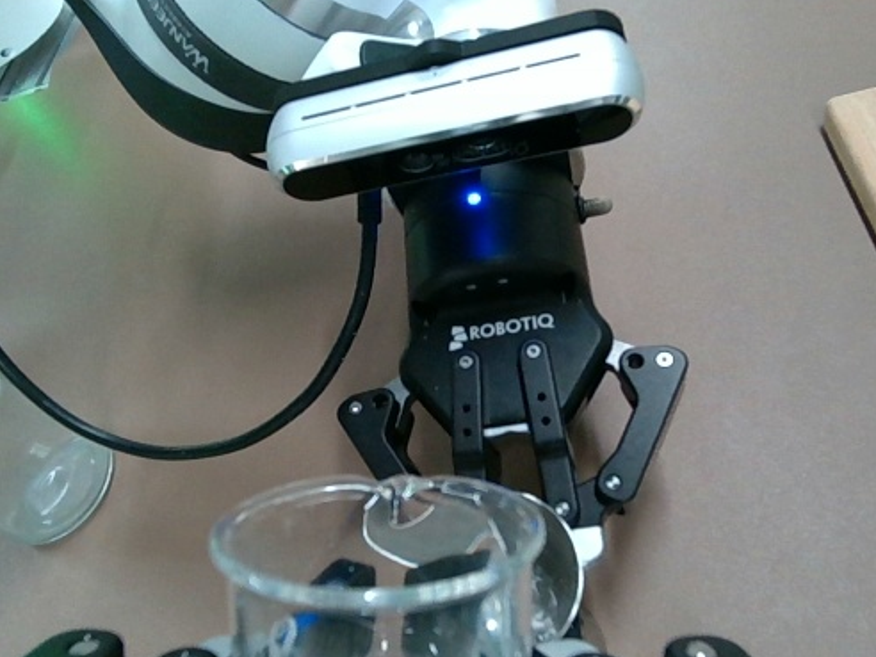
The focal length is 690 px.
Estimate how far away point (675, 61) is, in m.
0.435
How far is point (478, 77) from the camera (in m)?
0.205
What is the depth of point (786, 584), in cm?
26.6
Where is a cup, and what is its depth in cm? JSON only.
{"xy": [383, 592], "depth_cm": 10.4}
